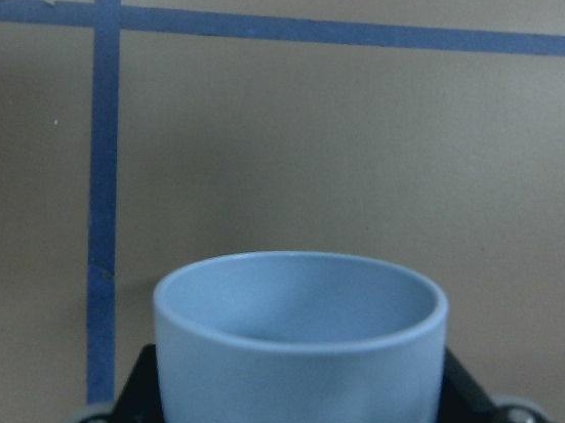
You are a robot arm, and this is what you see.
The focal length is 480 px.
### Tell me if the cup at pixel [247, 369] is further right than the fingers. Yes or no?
no

